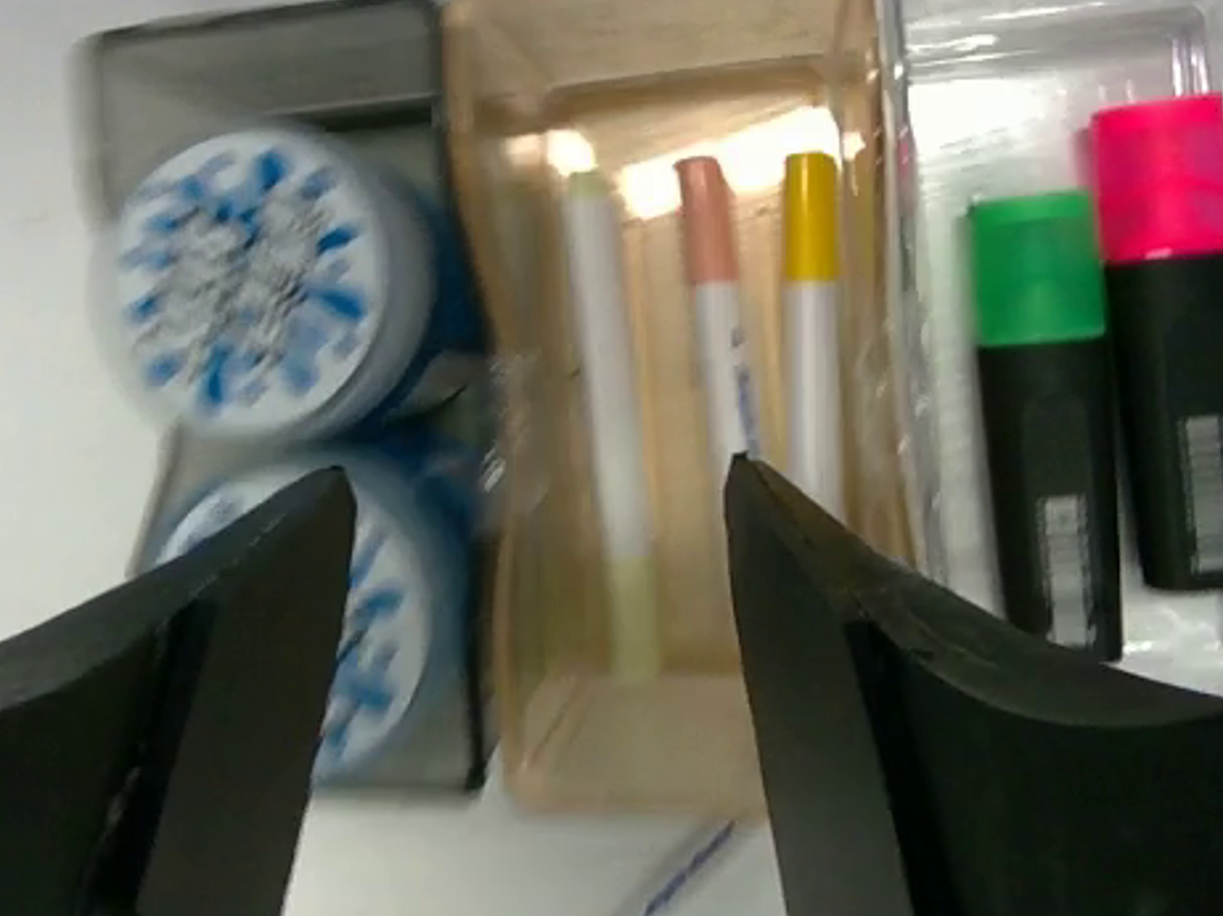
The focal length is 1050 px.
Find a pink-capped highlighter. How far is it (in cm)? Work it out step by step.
Pixel: (1160, 152)
Endpoints: (1155, 102), (1207, 589)
Apparent size = √((1207 - 1155)² + (589 - 102)²) = 490 px
True size ≈ 10.4 cm
Depth = focal length × true size / apparent size = 1050 × 10.4 / 490 = 22.3 cm
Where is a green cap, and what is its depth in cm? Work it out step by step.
Pixel: (1036, 276)
Endpoints: (1029, 197), (1043, 342)
Apparent size = √((1043 - 1029)² + (342 - 197)²) = 146 px
True size ≈ 3.1 cm
Depth = focal length × true size / apparent size = 1050 × 3.1 / 146 = 22.3 cm
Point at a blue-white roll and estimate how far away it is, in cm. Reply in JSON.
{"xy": [401, 647], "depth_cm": 19.4}
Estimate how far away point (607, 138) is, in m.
0.259
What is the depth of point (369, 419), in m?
0.212
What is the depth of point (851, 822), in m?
0.083
